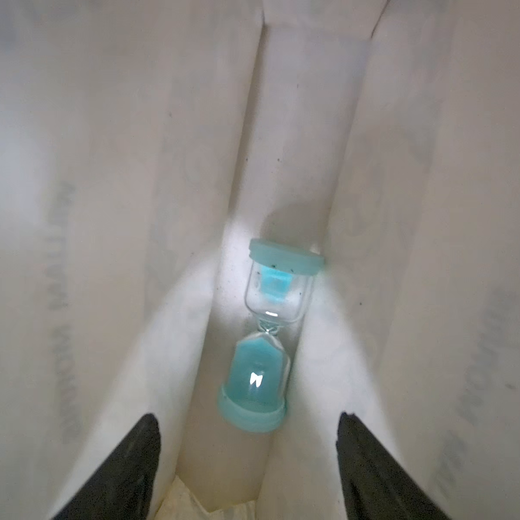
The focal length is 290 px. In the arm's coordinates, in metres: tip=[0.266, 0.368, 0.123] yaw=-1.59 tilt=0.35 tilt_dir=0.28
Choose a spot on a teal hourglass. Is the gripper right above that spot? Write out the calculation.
Teal hourglass: at (269, 333)
Going straight down, the gripper lands at: (277, 324)
Offset right in the picture ≈ -0.005 m
Offset up in the picture ≈ -0.006 m
Picture right, in the arm's axes = (cos(yaw), sin(yaw)) = (cos(-1.59), sin(-1.59)) = (-0.019, -1.000)
Picture up, in the arm's axes = (-sin(yaw), cos(yaw)) = (1.000, -0.019)
Move = offset right · picture right + offset up · picture up = -0.005 · (-0.019, -1.000) + (-0.006) · (1.000, -0.019) = (-0.006, 0.005) m
Target = tip + move = (0.266, 0.368) + (-0.006, 0.005) = (0.260, 0.373) m
Length of the move = √((-0.006)² + 0.005²) = 0.008 m
Lined up (within 0.02 m)? 0.008 < 0.02, so yes
